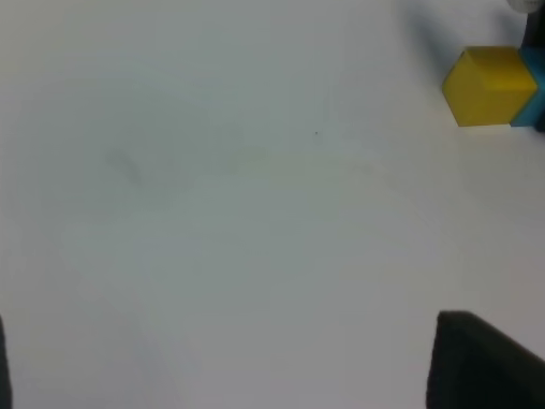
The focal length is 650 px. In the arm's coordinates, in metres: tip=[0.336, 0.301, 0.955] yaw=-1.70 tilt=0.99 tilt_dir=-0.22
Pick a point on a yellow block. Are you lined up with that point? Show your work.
Yellow block: pixel (488, 85)
Where the gripper would land, going straight down: below the image
Error right in the image: about 0.210 m
Error up in the image: about 0.243 m
Image right, in the arm's axes = (cos(yaw), sin(yaw)) = (cos(-1.70), sin(-1.70)) = (-0.129, -0.992)
Image up, in the arm's axes = (-sin(yaw), cos(yaw)) = (0.992, -0.129)
Move = error right * image right + error up * image up = 0.210 * (-0.129, -0.992) + 0.243 * (0.992, -0.129) = (0.214, -0.240) m
New position = tip + move = (0.336, 0.301) + (0.214, -0.240) = (0.550, 0.061) m
Distance to move = sqrt(0.214^2 + (-0.240)^2) = 0.322 m
Lined up (within 0.02 m)? 0.322 >= 0.02, so no
